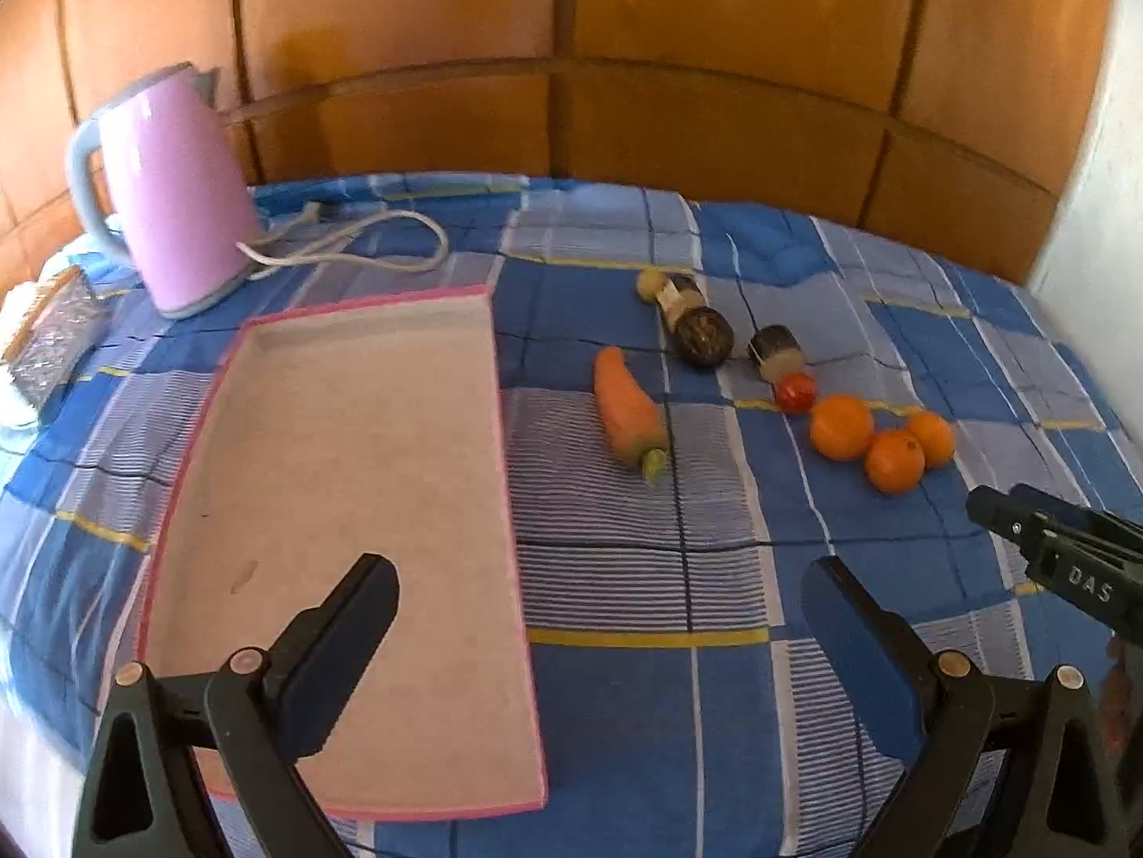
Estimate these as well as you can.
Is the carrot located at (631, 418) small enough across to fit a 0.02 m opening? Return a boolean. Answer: false
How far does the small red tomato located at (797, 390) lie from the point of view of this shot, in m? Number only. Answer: 0.293
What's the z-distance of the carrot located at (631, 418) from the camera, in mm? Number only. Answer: 258
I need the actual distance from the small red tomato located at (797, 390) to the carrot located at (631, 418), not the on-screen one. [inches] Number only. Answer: 4.6
